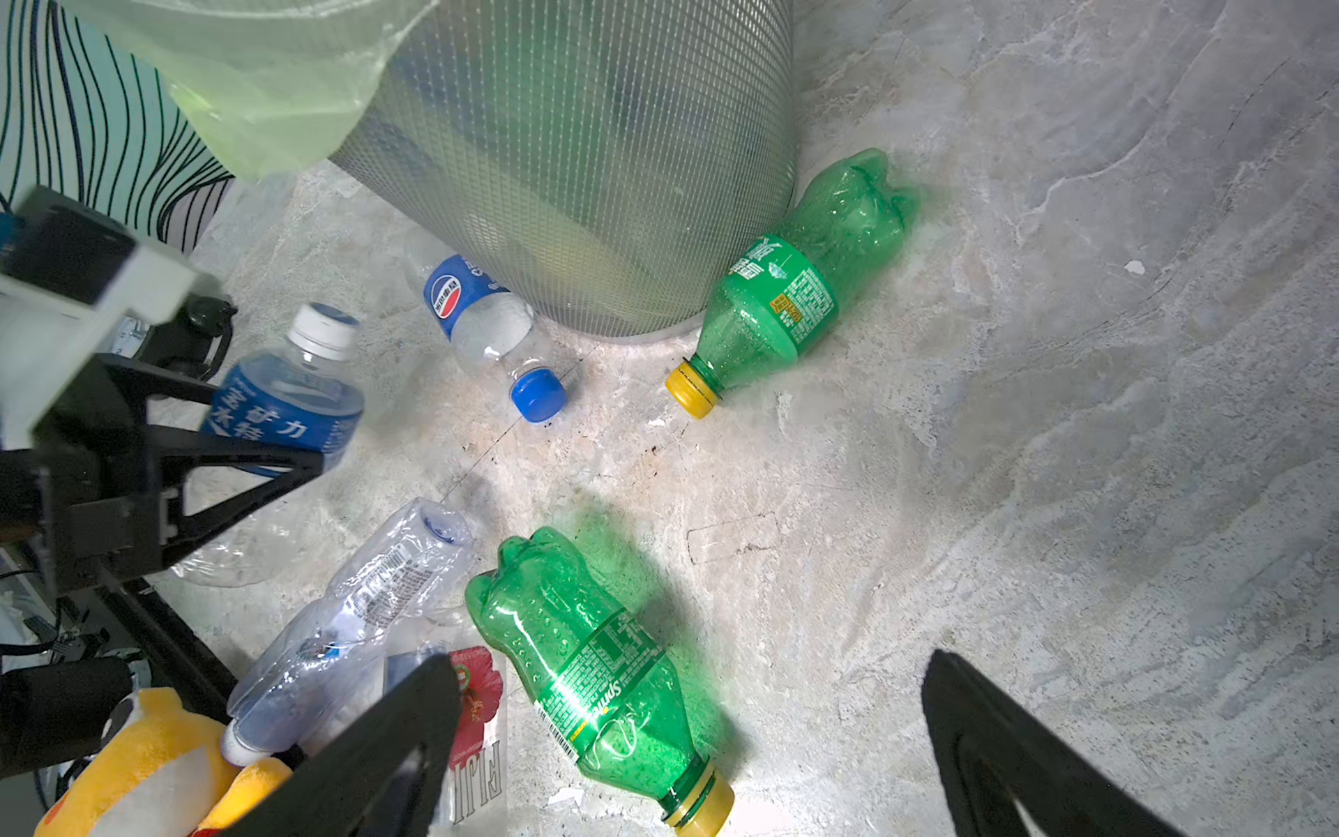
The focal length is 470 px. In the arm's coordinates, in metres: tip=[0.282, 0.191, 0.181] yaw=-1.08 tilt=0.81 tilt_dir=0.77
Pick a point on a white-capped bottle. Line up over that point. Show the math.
White-capped bottle: at (286, 405)
Going straight down, the gripper lands at: (773, 610)
Offset right in the picture ≈ -0.245 m
Offset up in the picture ≈ 0.099 m
Picture right, in the arm's axes = (cos(yaw), sin(yaw)) = (cos(-1.08), sin(-1.08)) = (0.471, -0.882)
Picture up, in the arm's axes = (-sin(yaw), cos(yaw)) = (0.882, 0.471)
Move = offset right × picture right + offset up × picture up = -0.245 × (0.471, -0.882) + 0.099 × (0.882, 0.471) = (-0.028, 0.263) m
Goal = tip + move = (0.282, 0.191) + (-0.028, 0.263) = (0.254, 0.454) m
Distance to move = √((-0.028)² + 0.263²) = 0.264 m
Lined up to begin with (within 0.02 m)? 0.264 ≥ 0.02, so no
